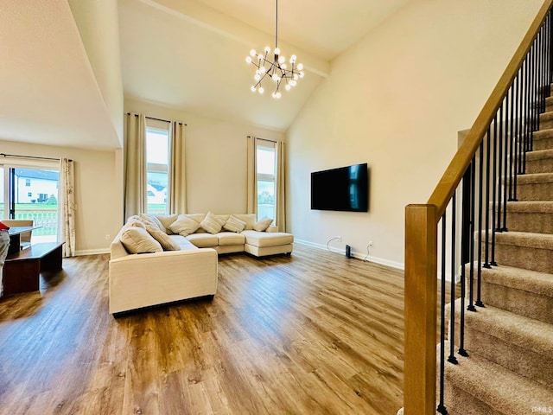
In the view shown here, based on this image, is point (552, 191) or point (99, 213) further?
point (99, 213)

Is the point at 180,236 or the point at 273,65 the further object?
the point at 180,236

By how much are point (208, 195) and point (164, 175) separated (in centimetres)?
121

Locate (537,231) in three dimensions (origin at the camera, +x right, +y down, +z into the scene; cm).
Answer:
(178, 16, 161)

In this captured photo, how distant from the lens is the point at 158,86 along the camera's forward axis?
17.6 feet

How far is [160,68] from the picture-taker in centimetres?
502

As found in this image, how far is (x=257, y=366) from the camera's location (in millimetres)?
1742

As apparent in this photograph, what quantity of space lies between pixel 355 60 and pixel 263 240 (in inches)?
174

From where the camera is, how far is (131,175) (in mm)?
5441

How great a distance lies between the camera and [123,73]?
4930mm

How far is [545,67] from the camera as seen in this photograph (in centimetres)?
254

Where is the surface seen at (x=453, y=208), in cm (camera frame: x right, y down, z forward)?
(79, 1, 105)

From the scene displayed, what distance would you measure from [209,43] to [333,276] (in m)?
5.18

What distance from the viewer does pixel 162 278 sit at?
2.61 m

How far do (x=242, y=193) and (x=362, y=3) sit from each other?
496 centimetres

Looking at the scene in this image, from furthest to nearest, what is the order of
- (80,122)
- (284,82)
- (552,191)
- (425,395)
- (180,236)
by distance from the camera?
(284,82) → (180,236) → (80,122) → (552,191) → (425,395)

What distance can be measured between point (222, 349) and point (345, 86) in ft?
18.6

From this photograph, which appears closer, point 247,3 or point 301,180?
point 247,3

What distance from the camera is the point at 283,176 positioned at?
24.7ft

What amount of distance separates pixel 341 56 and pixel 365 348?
19.4 feet

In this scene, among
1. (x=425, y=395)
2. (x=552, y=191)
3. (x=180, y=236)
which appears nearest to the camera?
(x=425, y=395)

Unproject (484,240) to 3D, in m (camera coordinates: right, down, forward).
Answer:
(1.40, 0.22, 1.58)

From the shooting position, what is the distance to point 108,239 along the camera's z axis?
5445mm
